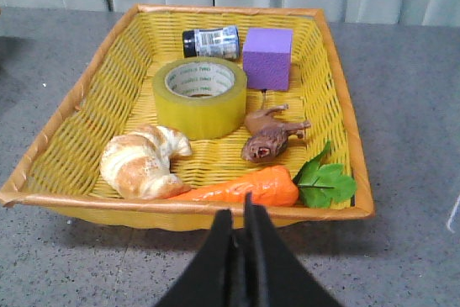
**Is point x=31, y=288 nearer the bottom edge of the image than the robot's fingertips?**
Yes.

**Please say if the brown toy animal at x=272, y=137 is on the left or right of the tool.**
Looks like right.

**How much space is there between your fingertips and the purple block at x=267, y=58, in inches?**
roughly 16.5 inches

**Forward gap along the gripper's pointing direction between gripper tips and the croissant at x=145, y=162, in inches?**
9.3 inches or so.

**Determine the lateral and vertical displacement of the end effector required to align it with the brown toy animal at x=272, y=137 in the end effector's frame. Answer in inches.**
It's 1.3 inches to the right and 3.4 inches down in the gripper's frame.

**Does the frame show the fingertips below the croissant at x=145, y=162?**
Yes.

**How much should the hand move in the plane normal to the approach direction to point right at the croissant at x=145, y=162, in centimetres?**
The sideways and vertical offset from the gripper's axis to the croissant at x=145, y=162 is 8.4 centimetres to the left and 8.9 centimetres down.

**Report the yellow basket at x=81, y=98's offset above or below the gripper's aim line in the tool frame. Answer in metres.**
The TCP, moving up or down in the tool frame to center on the yellow basket at x=81, y=98, needs to go 0.060 metres down.

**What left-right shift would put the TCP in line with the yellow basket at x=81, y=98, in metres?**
Should be 0.172 metres to the left.

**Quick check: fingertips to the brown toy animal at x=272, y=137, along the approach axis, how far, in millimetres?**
About 293 millimetres, forward only.

